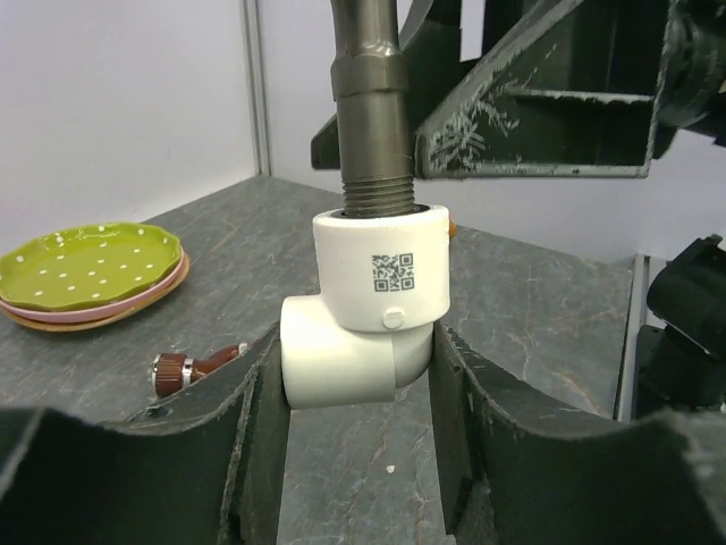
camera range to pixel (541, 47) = 12.8 centimetres.
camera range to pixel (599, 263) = 64.9 centimetres.
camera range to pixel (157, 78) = 70.1 centimetres.
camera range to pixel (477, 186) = 74.6 centimetres.
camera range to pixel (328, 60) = 78.7 centimetres.
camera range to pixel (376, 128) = 11.0 centimetres.
